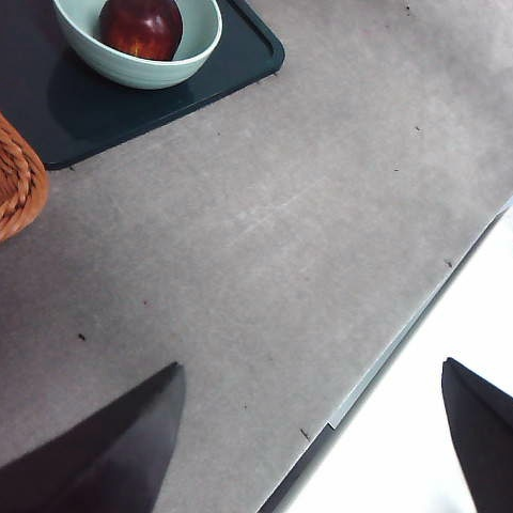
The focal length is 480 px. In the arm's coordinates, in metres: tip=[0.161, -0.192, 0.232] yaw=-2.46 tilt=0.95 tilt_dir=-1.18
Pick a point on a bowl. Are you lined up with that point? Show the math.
Bowl: pixel (139, 70)
Spot straight below the gripper: (183, 476)
Offset right in the image ≈ -0.076 m
Offset up in the image ≈ 0.256 m
Image right, in the arm's axes = (cos(yaw), sin(yaw)) = (cos(-2.46), sin(-2.46)) = (-0.777, -0.630)
Image up, in the arm's axes = (-sin(yaw), cos(yaw)) = (0.630, -0.777)
Move = offset right · image right + offset up · image up = -0.076 · (-0.777, -0.630) + 0.256 · (0.630, -0.777) = (0.220, -0.151) m
Goal = tip + move = (0.161, -0.192) + (0.220, -0.151) = (0.381, -0.343) m
Length of the move = √(0.220² + (-0.151)²) = 0.267 m
Lined up (within 0.02 m)? 0.267 ≥ 0.02, so no
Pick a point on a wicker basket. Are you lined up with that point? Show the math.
Wicker basket: pixel (5, 176)
Spot straight below the gripper: (183, 476)
Offset right in the image ≈ -0.127 m
Offset up in the image ≈ 0.140 m
Image right, in the arm's axes = (cos(yaw), sin(yaw)) = (cos(-2.46), sin(-2.46)) = (-0.777, -0.630)
Image up, in the arm's axes = (-sin(yaw), cos(yaw)) = (0.630, -0.777)
Move = offset right · image right + offset up · image up = -0.127 · (-0.777, -0.630) + 0.140 · (0.630, -0.777) = (0.187, -0.029) m
Goal = tip + move = (0.161, -0.192) + (0.187, -0.029) = (0.348, -0.221) m
Length of the move = √(0.187² + (-0.029)²) = 0.189 m
Lined up (within 0.02 m)? 0.189 ≥ 0.02, so no
